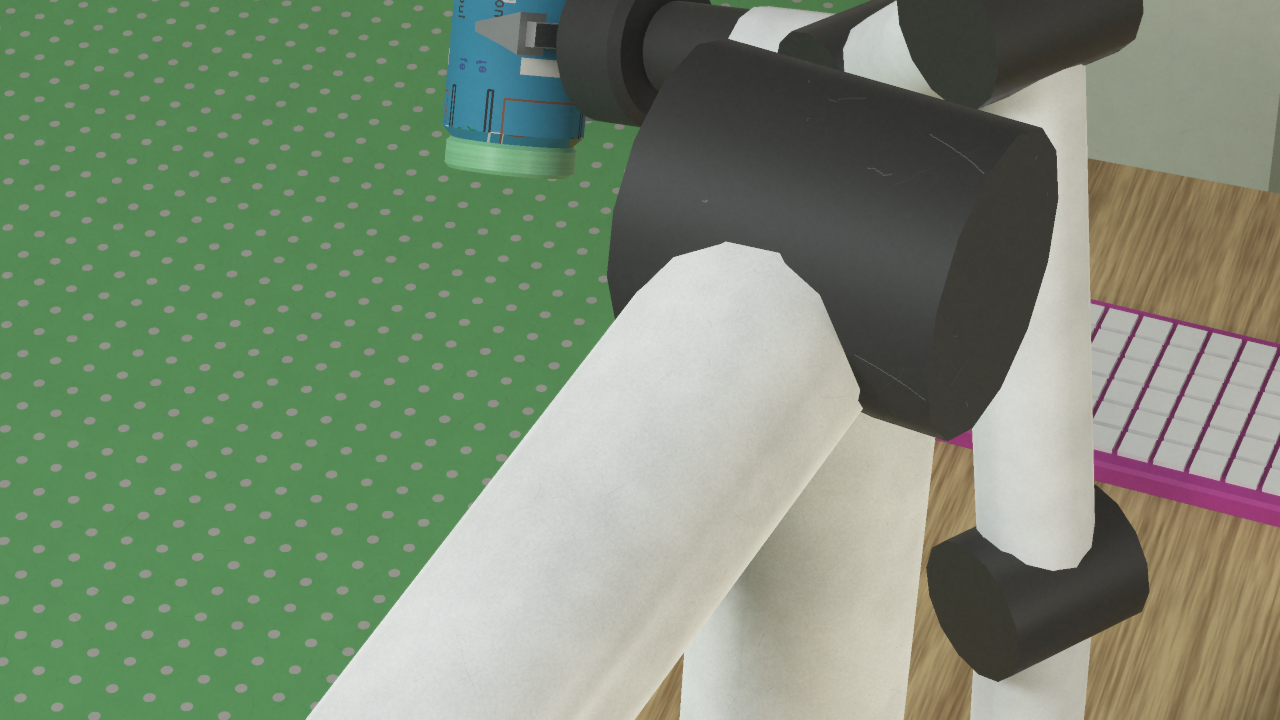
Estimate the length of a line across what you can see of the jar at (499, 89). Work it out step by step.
Physical size: about 5.8 cm
Edge pixels: (446, 89), (563, 89)
Apparent size = 563 - 446 = 117 px
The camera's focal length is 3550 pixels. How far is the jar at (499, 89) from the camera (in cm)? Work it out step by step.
Depth = focal length * physical size / apparent size = 3550 * 5.8 / 117 = 176.0 cm
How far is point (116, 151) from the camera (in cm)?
316.9
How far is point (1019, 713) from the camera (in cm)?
151.0
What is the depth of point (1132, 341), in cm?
188.8
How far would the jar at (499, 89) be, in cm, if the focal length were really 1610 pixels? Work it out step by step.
Depth = focal length * physical size / apparent size = 1610 * 5.8 / 117 = 79.8 cm
